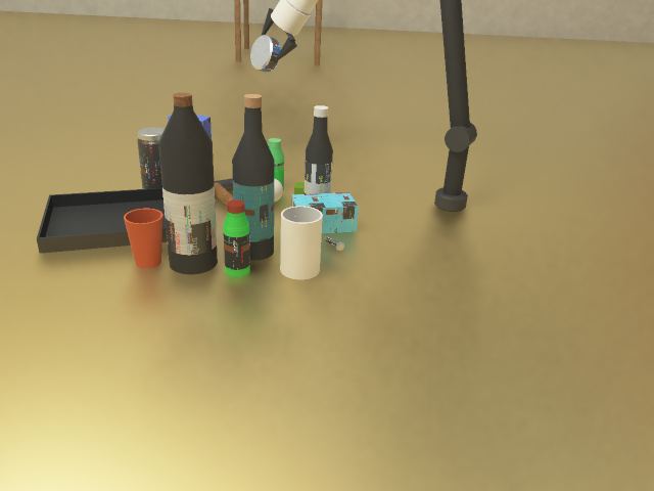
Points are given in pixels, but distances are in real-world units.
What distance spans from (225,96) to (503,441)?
70.65 inches

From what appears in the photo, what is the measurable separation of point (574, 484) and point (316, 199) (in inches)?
28.83

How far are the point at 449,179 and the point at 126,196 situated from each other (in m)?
0.729

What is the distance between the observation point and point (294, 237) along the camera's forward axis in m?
1.016

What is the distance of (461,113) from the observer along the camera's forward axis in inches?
49.92

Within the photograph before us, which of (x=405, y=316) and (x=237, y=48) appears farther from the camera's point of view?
(x=237, y=48)

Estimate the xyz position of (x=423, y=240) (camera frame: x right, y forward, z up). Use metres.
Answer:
(0.201, 1.216, 0.010)

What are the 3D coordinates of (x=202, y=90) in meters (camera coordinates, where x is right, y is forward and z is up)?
(-0.485, 2.284, 0.604)

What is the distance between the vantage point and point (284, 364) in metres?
0.842

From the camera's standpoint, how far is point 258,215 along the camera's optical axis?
1.066 metres

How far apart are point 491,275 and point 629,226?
45.7 cm

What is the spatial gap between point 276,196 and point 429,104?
3.758 feet

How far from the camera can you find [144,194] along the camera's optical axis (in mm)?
1312

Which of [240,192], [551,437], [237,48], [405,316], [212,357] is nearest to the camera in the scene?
[551,437]

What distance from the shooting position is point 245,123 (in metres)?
1.014

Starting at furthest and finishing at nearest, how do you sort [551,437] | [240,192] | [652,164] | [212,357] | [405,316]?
[652,164], [240,192], [405,316], [212,357], [551,437]

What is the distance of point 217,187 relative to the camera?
1.355m

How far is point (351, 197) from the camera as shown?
4.089 feet

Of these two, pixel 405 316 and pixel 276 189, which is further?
pixel 276 189

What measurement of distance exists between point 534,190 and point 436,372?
82.5 cm

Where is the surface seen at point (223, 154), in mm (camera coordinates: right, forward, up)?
(-289, 1629, 252)

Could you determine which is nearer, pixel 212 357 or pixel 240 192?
pixel 212 357

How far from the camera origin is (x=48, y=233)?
1157 mm
